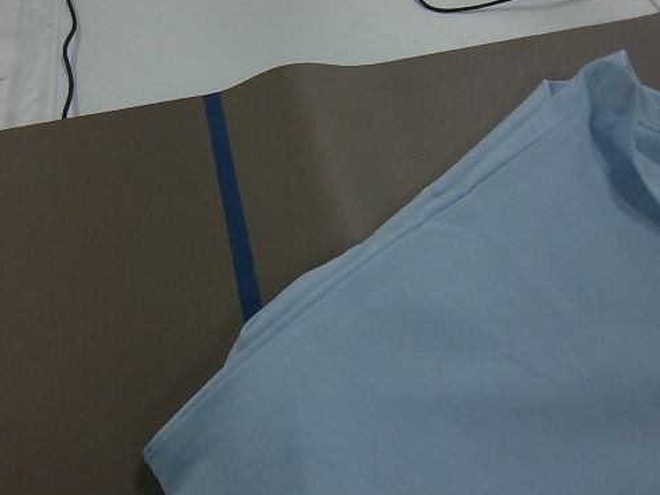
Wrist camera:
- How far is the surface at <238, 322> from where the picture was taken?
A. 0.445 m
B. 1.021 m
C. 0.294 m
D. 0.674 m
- C
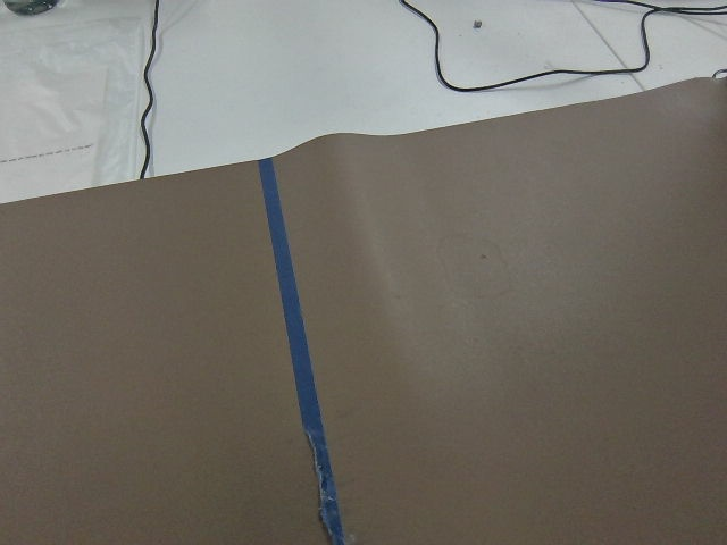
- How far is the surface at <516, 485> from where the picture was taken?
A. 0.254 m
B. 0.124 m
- A
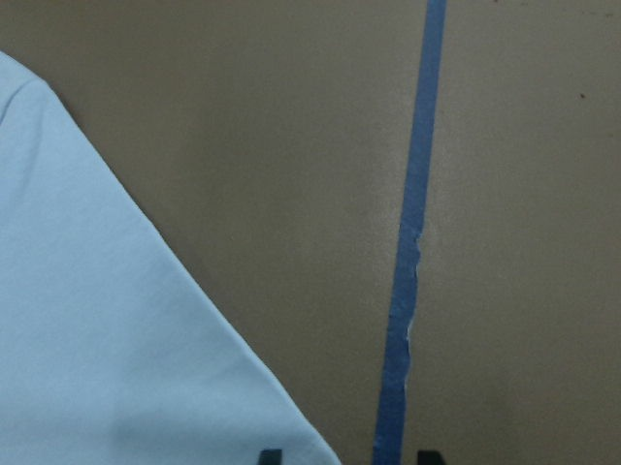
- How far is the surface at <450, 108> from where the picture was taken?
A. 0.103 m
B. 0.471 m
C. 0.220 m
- C
